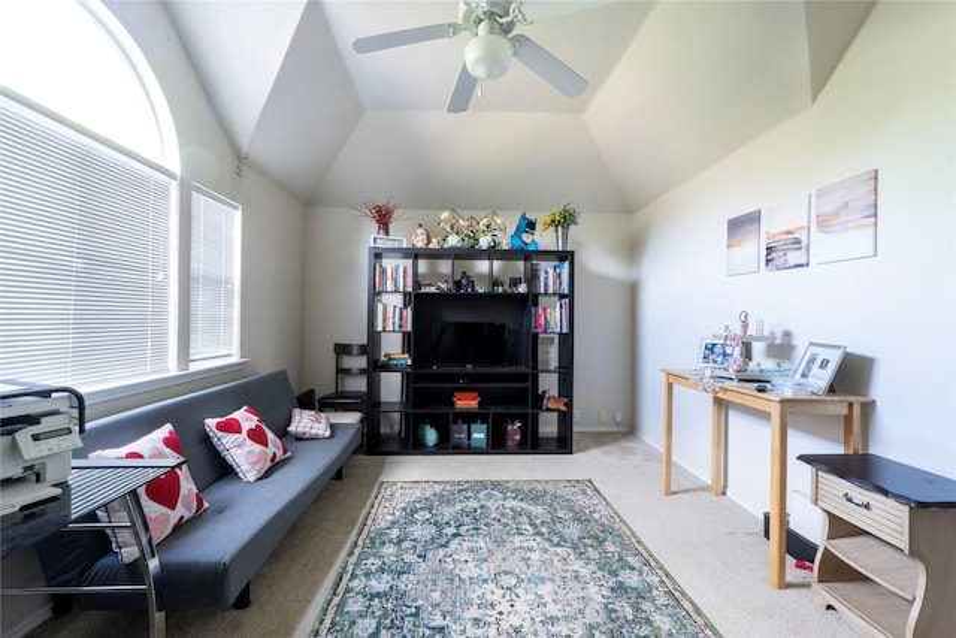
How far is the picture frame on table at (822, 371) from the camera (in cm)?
184.1
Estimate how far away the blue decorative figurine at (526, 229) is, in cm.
355.7
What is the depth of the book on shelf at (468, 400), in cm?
357.0
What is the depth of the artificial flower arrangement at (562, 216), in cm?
350.0
